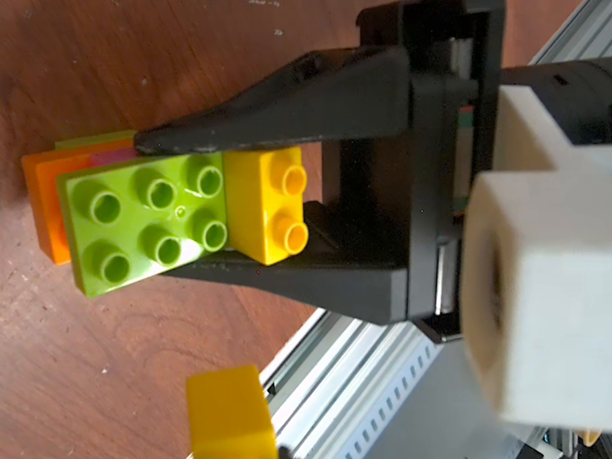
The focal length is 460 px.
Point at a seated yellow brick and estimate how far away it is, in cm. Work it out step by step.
Pixel: (268, 208)
Opposite edges: (263, 150), (272, 263)
Size in the image = √((272 - 263)² + (263 - 150)²) = 113 px
True size ≈ 3.3 cm
Distance from the camera = focal length · true size / size in the image = 460 · 3.3 / 113 = 13.4 cm
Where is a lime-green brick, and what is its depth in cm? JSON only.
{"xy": [146, 222], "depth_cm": 13.9}
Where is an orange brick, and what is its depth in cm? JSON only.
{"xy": [46, 211], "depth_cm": 15.4}
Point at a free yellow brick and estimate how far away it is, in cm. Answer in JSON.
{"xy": [231, 419], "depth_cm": 8.4}
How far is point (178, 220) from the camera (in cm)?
14.4
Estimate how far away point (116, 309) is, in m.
0.217
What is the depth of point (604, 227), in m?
0.071
